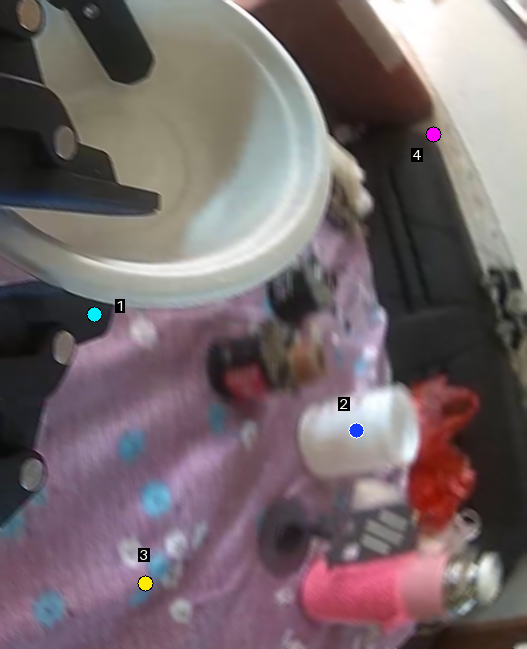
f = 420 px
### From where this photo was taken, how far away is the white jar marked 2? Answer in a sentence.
The white jar marked 2 has a depth from the camera of 39.8 cm.

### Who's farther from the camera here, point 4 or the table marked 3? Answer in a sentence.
In terms of distance to the camera, between point 4 and the table marked 3 the larger belongs to point 4.

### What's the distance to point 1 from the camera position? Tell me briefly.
The camera is separated from point 1 by 9.1 cm.

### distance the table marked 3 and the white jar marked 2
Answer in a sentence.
Measured in 3D, the distance from the table marked 3 to the white jar marked 2 is 24.1 cm.

